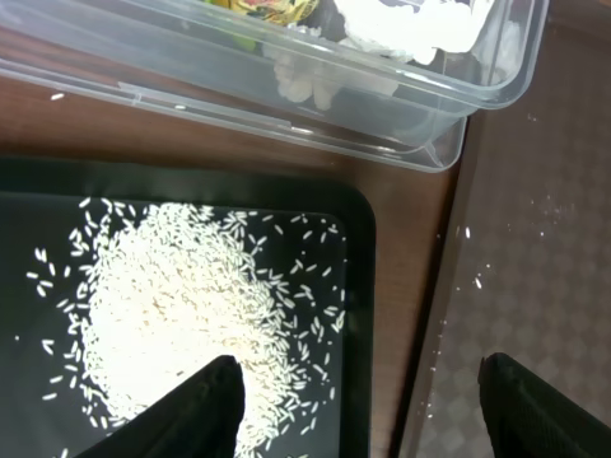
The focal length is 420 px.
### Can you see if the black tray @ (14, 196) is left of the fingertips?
Yes.

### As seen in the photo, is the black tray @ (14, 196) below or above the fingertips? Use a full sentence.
The black tray @ (14, 196) appears above the fingertips in the photo.

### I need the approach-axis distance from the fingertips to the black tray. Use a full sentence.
Counting only the direction the gripper points, the black tray is ahead of the jaw tips by 14.5cm.

